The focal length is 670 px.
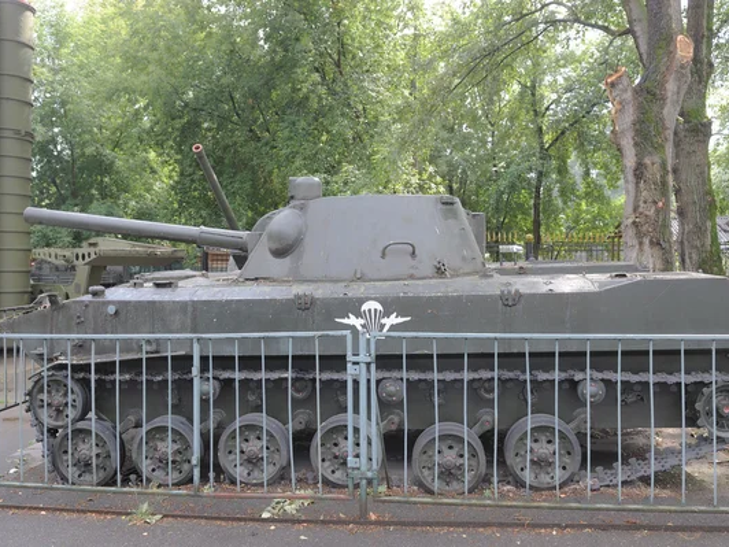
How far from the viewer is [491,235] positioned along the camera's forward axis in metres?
26.6

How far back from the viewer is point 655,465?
17.8 feet

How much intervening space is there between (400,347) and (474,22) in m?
11.8

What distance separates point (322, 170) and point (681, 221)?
343 inches

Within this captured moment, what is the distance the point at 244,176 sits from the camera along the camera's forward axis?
19.5 metres

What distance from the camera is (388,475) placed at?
5.47 metres

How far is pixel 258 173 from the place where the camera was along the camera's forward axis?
19.8 meters

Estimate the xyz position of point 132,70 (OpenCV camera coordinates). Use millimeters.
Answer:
(-6871, -6001, 20053)

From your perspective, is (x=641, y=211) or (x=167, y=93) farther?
(x=167, y=93)

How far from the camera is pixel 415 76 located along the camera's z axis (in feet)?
52.3

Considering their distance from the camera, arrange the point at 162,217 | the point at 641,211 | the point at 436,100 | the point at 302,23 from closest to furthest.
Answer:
the point at 641,211
the point at 436,100
the point at 302,23
the point at 162,217

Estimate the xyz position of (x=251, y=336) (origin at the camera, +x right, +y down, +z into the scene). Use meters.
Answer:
(-0.80, 0.45, 4.81)

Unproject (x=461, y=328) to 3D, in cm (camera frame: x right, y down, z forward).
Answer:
(82, 47, 572)

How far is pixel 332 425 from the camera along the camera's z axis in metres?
5.74

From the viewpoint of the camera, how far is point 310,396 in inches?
247

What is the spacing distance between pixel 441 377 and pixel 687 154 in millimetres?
10264

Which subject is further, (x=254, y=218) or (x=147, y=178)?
(x=147, y=178)

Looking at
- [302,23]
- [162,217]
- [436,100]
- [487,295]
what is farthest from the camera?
[162,217]

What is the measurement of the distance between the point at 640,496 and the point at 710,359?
4.35 ft

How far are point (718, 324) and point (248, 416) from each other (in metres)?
4.06

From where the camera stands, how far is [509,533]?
4541mm

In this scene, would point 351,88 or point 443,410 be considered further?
point 351,88

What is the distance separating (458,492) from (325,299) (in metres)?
1.96
